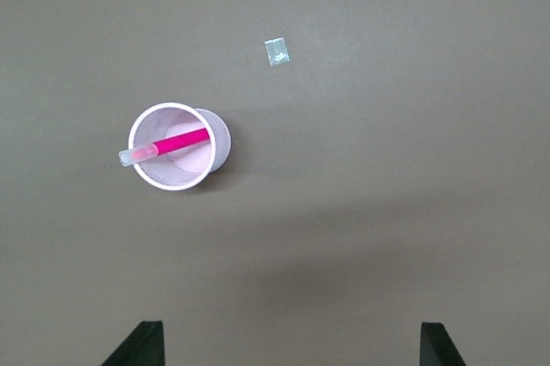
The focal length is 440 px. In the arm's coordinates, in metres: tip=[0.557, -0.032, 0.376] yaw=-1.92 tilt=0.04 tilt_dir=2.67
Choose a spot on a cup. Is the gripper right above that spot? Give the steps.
Cup: pixel (175, 171)
Going straight down, the gripper lands at: (315, 177)
Error right in the picture ≈ -0.164 m
Error up in the picture ≈ 0.016 m
Picture right, in the arm's axes = (cos(yaw), sin(yaw)) = (cos(-1.92), sin(-1.92)) = (-0.342, -0.940)
Picture up, in the arm's axes = (-sin(yaw), cos(yaw)) = (0.940, -0.342)
Move = error right × picture right + error up × picture up = -0.164 × (-0.342, -0.940) + 0.016 × (0.940, -0.342) = (0.071, 0.149) m
Goal = tip + move = (0.557, -0.032) + (0.071, 0.149) = (0.628, 0.117) m
Length of the move = √(0.071² + 0.149²) = 0.165 m
Lined up (within 0.02 m)? 0.165 ≥ 0.02, so no
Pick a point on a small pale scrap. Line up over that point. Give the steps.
Small pale scrap: pixel (277, 50)
Going straight down, the gripper lands at: (315, 177)
Error right in the picture ≈ -0.043 m
Error up in the picture ≈ 0.156 m
Picture right, in the arm's axes = (cos(yaw), sin(yaw)) = (cos(-1.92), sin(-1.92)) = (-0.342, -0.940)
Picture up, in the arm's axes = (-sin(yaw), cos(yaw)) = (0.940, -0.342)
Move = error right × picture right + error up × picture up = -0.043 × (-0.342, -0.940) + 0.156 × (0.940, -0.342) = (0.161, -0.013) m
Goal = tip + move = (0.557, -0.032) + (0.161, -0.013) = (0.718, -0.045) m
Length of the move = √(0.161² + (-0.013)²) = 0.162 m
Lined up before the move (within 0.02 m)? 0.162 ≥ 0.02, so no
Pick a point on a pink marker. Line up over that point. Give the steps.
Pink marker: pixel (130, 157)
Going straight down, the gripper lands at: (315, 177)
Error right in the picture ≈ -0.182 m
Error up in the picture ≈ 0.041 m
Picture right, in the arm's axes = (cos(yaw), sin(yaw)) = (cos(-1.92), sin(-1.92)) = (-0.342, -0.940)
Picture up, in the arm's axes = (-sin(yaw), cos(yaw)) = (0.940, -0.342)
Move = error right × picture right + error up × picture up = -0.182 × (-0.342, -0.940) + 0.041 × (0.940, -0.342) = (0.101, 0.157) m
Goal = tip + move = (0.557, -0.032) + (0.101, 0.157) = (0.658, 0.125) m
Length of the move = √(0.101² + 0.157²) = 0.187 m
Lined up before the move (within 0.02 m)? 0.187 ≥ 0.02, so no
